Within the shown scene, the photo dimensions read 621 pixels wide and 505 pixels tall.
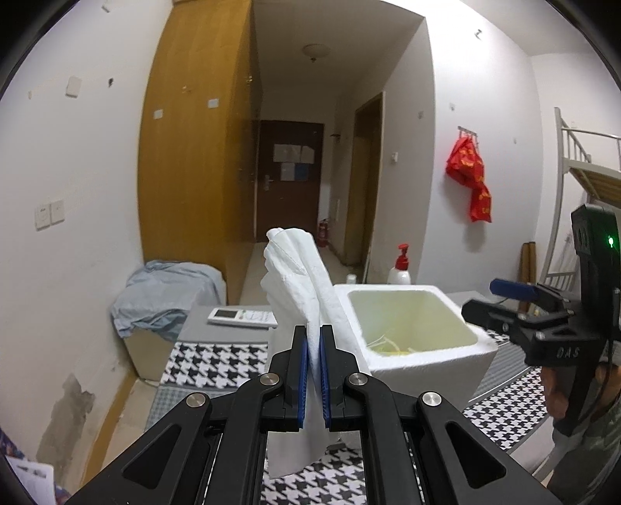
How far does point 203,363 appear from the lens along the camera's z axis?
0.383m

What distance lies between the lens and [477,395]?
1.023 ft

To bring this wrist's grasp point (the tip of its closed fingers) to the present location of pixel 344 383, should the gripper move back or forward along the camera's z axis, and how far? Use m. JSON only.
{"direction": "back", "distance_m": 0.055}

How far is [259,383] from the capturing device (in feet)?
0.249

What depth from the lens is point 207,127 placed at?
1.098 metres

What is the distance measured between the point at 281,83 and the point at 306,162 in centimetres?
141.5

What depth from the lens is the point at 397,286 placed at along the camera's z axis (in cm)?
35.3

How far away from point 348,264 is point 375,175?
129.6 cm

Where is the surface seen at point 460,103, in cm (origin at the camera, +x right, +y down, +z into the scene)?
(104.7, -118.4, 113.4)

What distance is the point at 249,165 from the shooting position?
262.1 centimetres

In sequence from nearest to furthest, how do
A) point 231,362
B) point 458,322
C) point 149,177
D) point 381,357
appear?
point 381,357, point 458,322, point 231,362, point 149,177

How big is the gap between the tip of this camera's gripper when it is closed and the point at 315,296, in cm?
2.1

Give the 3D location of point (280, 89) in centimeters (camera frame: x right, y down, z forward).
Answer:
(-52.1, -290.5, 300.1)

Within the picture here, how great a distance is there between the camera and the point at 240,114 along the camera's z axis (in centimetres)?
150.8

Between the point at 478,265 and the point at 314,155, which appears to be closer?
the point at 478,265

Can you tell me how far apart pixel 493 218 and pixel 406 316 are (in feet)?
5.940

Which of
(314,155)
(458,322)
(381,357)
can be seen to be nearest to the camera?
(381,357)

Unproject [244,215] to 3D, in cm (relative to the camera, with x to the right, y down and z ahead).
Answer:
(-70.6, -56.7, 236.5)

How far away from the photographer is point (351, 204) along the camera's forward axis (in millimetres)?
2870

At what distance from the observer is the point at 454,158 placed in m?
1.205

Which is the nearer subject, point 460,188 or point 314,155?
point 460,188

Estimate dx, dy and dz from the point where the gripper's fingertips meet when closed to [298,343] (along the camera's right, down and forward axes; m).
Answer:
(-0.006, -0.003, -0.029)

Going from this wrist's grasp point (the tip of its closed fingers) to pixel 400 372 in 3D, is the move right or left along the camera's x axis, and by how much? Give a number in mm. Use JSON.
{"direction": "right", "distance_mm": 79}

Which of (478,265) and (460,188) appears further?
(478,265)

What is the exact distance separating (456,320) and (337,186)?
3.339 meters

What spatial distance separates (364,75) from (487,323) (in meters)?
3.157

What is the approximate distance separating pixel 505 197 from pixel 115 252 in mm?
2776
